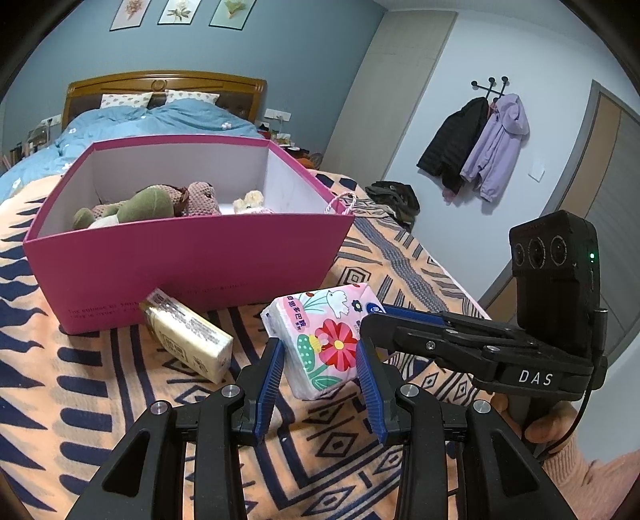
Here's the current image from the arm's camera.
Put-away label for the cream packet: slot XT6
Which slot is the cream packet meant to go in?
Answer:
Slot XT6
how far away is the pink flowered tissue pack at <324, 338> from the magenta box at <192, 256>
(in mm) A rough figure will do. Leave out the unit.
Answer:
116
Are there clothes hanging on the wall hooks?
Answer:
Yes, a dark jacket and a lilac one are hanging there.
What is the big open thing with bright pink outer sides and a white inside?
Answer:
It is an open storage box with some soft toys in it.
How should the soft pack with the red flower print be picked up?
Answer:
Grip it gently by its sides so the soft wrapping isn't crushed or torn.
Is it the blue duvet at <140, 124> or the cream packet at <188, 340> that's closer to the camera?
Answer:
cream packet
